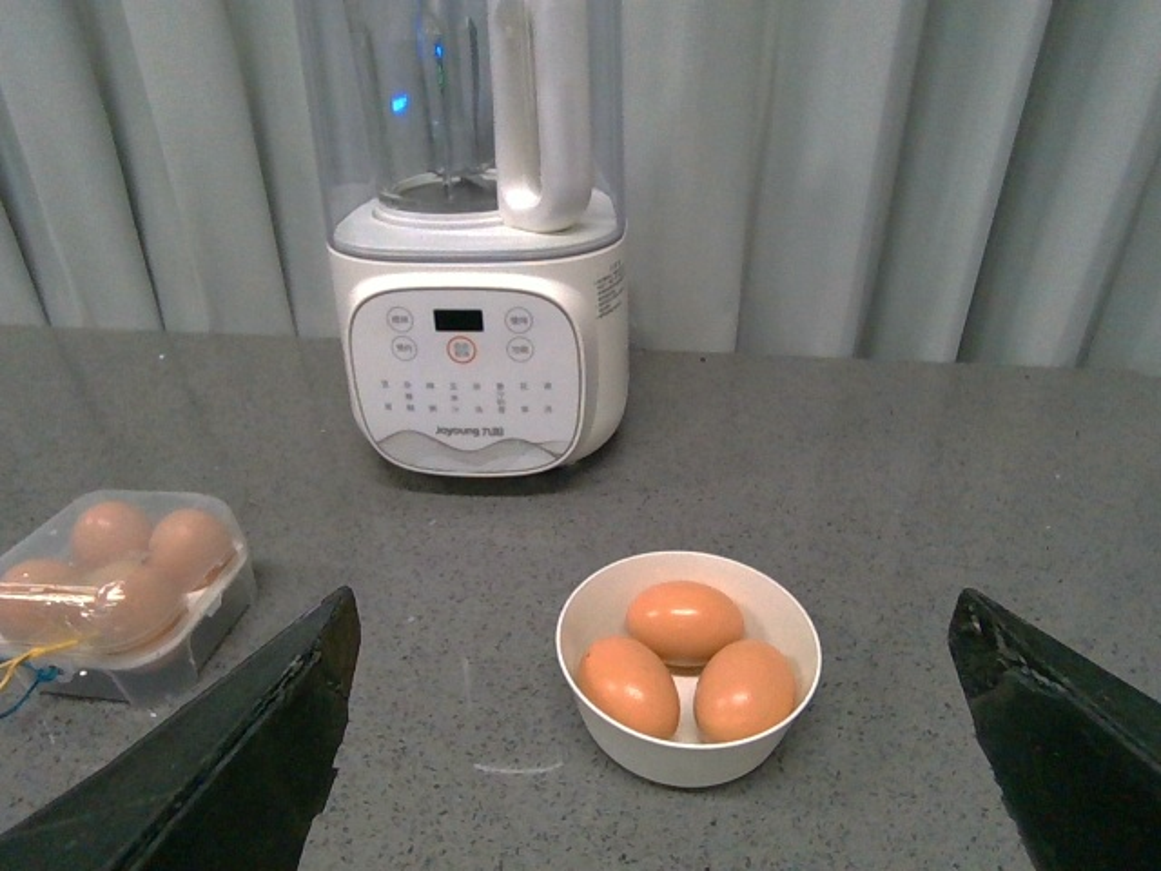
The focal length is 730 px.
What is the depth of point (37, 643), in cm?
34.8
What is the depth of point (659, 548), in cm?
45.4
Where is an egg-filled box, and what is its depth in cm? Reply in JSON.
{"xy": [122, 594], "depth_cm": 34.2}
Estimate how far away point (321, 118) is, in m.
0.460
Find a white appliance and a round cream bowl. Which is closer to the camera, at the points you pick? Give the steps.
White appliance: pixel (514, 331), depth: about 43.6 cm
Round cream bowl: pixel (686, 763), depth: about 29.3 cm
Compare the depths: 29.3 < 43.6
Closer to the camera: round cream bowl
